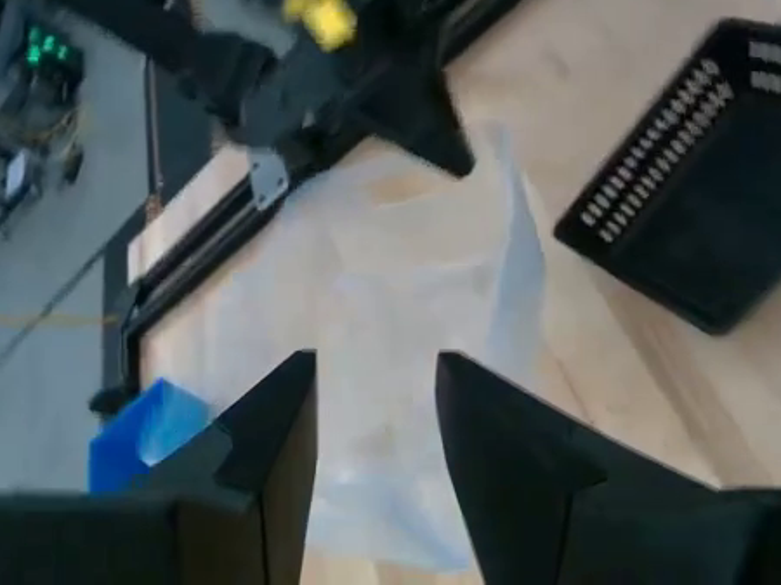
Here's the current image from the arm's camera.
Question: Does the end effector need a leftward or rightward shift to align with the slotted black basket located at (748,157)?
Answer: right

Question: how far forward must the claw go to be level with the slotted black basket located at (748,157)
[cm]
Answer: Roughly 23.4 cm ahead of the tips.

